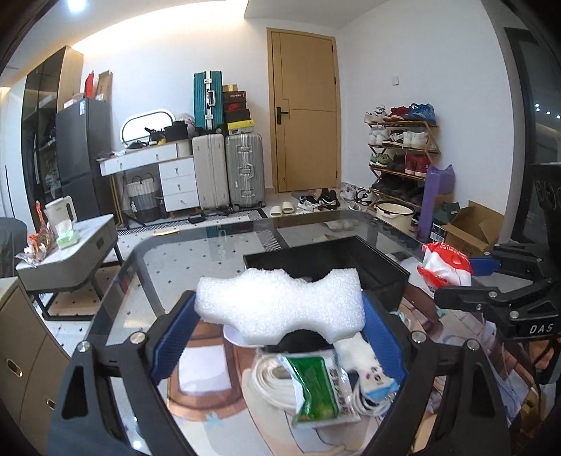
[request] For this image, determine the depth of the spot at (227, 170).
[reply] Somewhere near 191 cm.
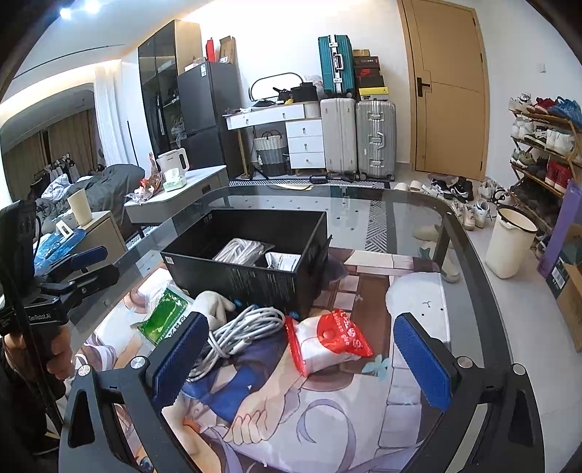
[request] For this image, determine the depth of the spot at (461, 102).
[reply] Somewhere near 149 cm.
